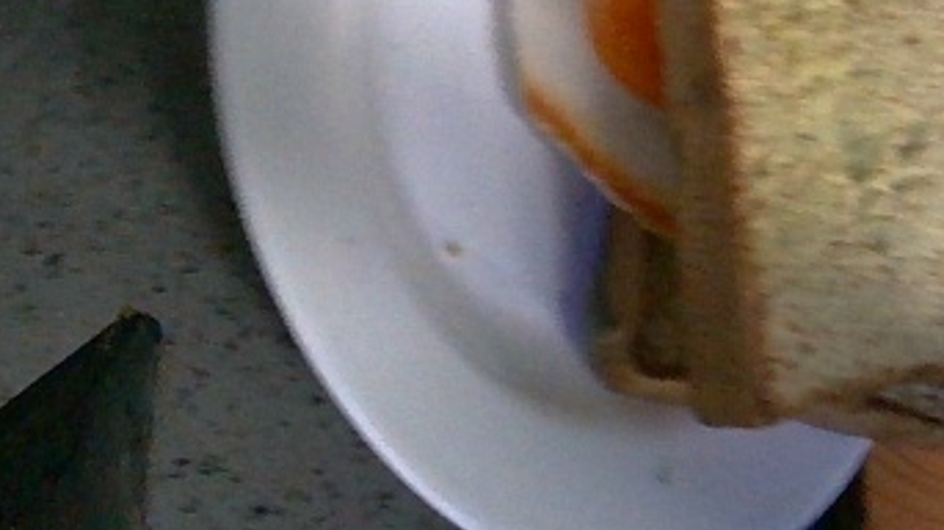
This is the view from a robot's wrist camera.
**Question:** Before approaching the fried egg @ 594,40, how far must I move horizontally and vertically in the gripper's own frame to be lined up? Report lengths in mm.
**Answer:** right: 11 millimetres, down: 35 millimetres

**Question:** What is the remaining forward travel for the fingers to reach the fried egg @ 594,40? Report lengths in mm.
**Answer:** around 140 millimetres

